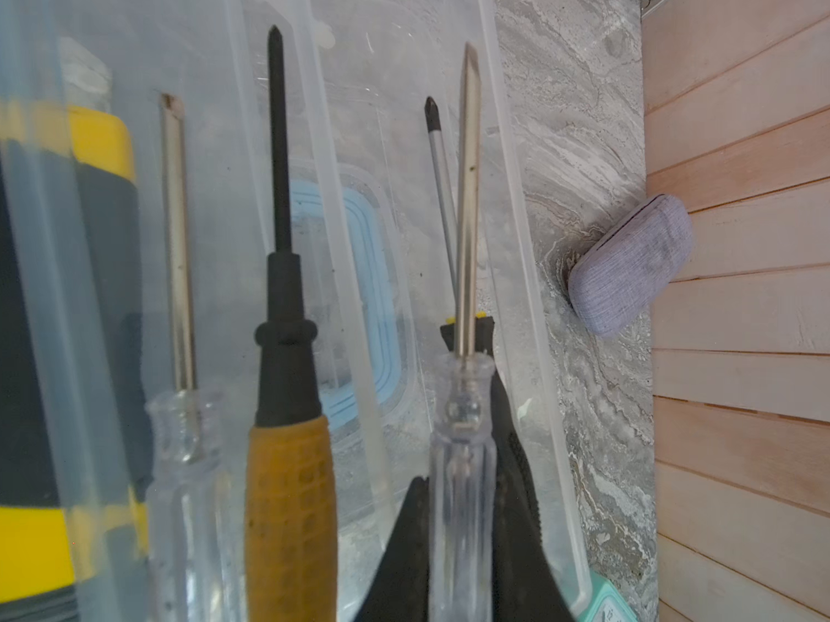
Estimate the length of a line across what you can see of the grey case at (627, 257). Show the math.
True span ~ 6.4 cm
Edges: (605, 234), (660, 291)
Apparent span = sqrt((660 - 605)**2 + (291 - 234)**2) = 79 px
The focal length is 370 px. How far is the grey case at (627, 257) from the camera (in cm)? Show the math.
Distance = focal length * true span / apparent span = 370 * 6.4 / 79 = 30.0 cm
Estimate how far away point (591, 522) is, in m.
0.30
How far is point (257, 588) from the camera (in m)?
0.09
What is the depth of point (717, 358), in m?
0.37
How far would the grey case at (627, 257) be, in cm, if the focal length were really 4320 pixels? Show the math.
Distance = focal length * true span / apparent span = 4320 * 6.4 / 79 = 350.0 cm
